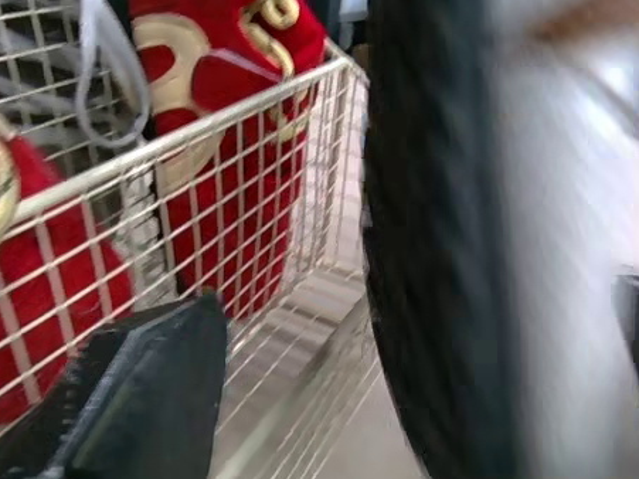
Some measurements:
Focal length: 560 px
By my estimate, the surface at <179, 112> is 211 millimeters from the camera.
The surface at <179, 112> and the surface at <284, 89> are 39 millimeters apart.
The surface at <262, 104> is at a depth of 200 millimeters.
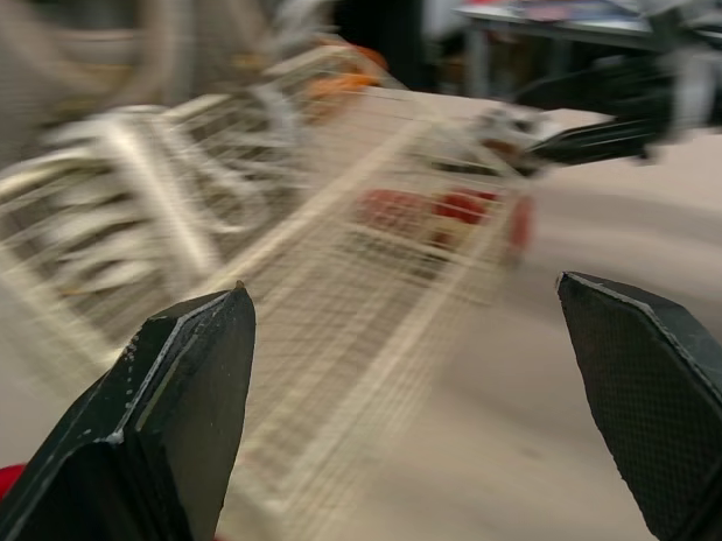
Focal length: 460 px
By my estimate, the surface at <237, 105> is 249 millimeters from the camera.
The surface at <694, 107> and the surface at <27, 107> are 352 millimeters apart.
The surface at <663, 90> is at a depth of 291 millimeters.
